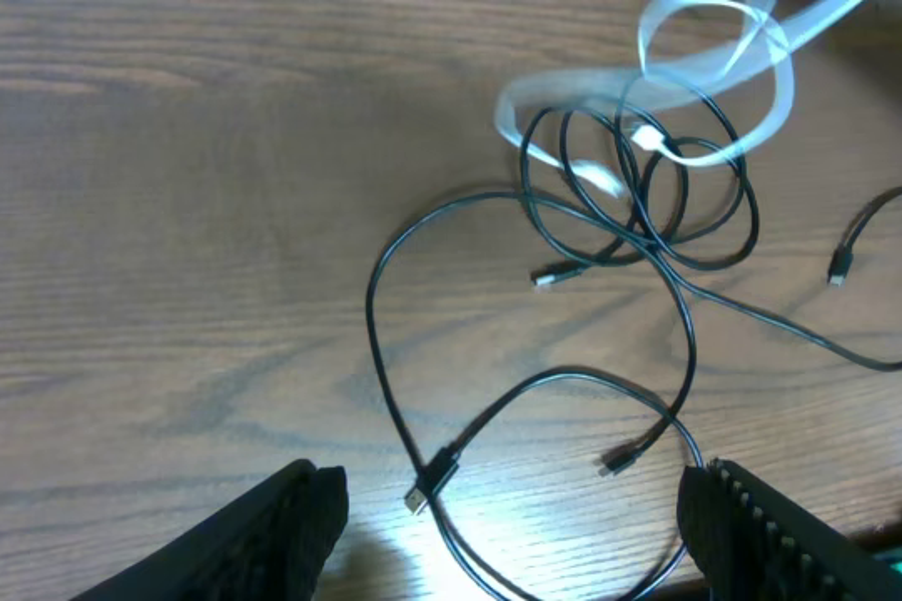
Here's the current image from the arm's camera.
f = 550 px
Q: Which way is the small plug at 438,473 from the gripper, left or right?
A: Left.
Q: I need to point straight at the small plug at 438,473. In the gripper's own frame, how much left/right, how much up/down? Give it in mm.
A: Left 49 mm / down 178 mm.
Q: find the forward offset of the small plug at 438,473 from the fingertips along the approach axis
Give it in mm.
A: 191 mm.
